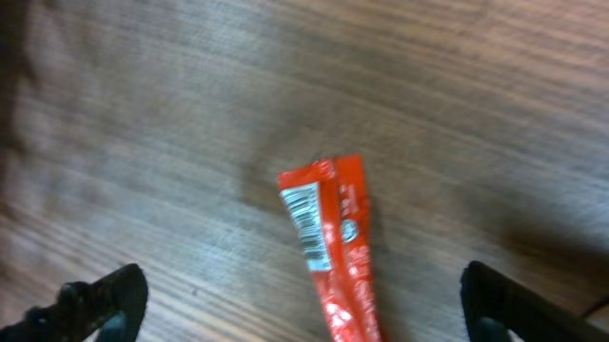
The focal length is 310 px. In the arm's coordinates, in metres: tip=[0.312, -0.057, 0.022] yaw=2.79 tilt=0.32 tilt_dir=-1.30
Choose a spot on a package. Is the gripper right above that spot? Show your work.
Package: pixel (324, 196)
Where the gripper would land: (311, 254)
Offset right in the image ≈ 0.004 m
Offset up in the image ≈ 0.021 m
Image right, in the arm's axes = (cos(yaw), sin(yaw)) = (cos(2.79), sin(2.79)) = (-0.939, 0.344)
Image up, in the arm's axes = (-sin(yaw), cos(yaw)) = (-0.344, -0.939)
Move = offset right * image right + offset up * image up = 0.004 * (-0.939, 0.344) + 0.021 * (-0.344, -0.939) = (-0.011, -0.018) m
Goal = tip + move = (0.312, -0.057) + (-0.011, -0.018) = (0.301, -0.075) m
Length of the move = sqrt((-0.011)^2 + (-0.018)^2) = 0.021 m
Lined up (within 0.02 m)? 0.021 >= 0.02, so no
